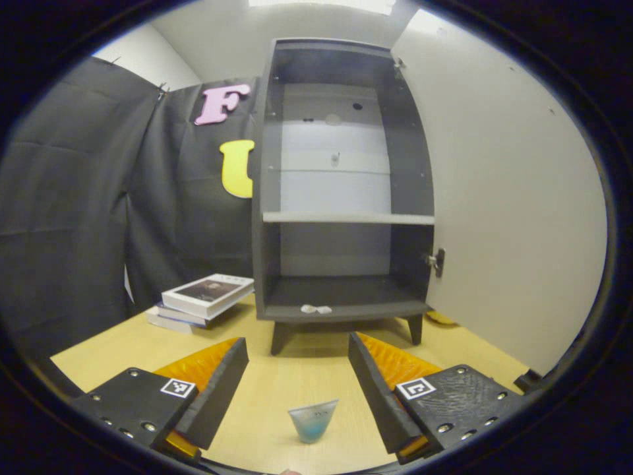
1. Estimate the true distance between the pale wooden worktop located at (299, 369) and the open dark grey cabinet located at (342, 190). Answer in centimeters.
60.8 centimeters
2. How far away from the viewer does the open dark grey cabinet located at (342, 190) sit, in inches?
27.2 inches
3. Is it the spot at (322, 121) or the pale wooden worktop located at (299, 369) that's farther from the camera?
the spot at (322, 121)
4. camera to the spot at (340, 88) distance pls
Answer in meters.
0.666 meters
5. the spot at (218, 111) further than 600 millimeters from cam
yes
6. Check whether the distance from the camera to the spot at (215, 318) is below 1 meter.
yes
